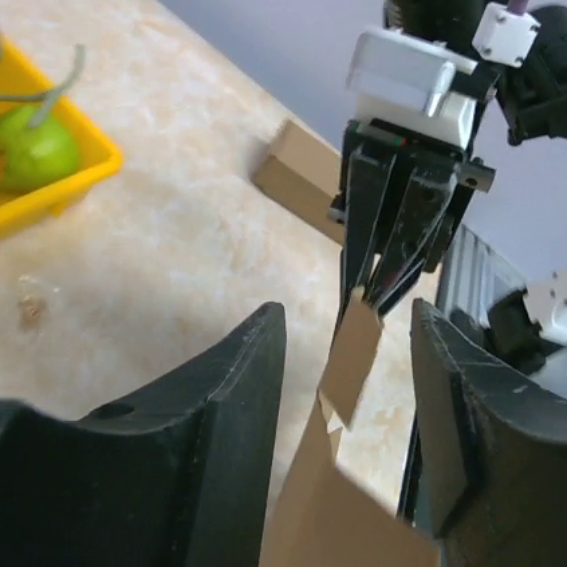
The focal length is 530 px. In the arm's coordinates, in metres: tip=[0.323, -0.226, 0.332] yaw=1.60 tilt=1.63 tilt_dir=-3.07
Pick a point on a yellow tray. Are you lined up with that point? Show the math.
Yellow tray: at (6, 215)
Where the gripper would land, going straight down: (76, 555)
Gap right in the picture ≈ -0.132 m
Gap up in the picture ≈ 0.183 m
Picture right, in the arm's axes = (cos(yaw), sin(yaw)) = (cos(1.60), sin(1.60)) = (-0.029, 1.000)
Picture up, in the arm's axes = (-sin(yaw), cos(yaw)) = (-1.000, -0.029)
Move = gap right × picture right + gap up × picture up = -0.132 × (-0.029, 1.000) + 0.183 × (-1.000, -0.029) = (-0.179, -0.137) m
New position = tip + move = (0.323, -0.226) + (-0.179, -0.137) = (0.144, -0.363) m
Length of the move = √((-0.179)² + (-0.137)²) = 0.225 m
Lined up (within 0.02 m)? 0.225 ≥ 0.02, so no
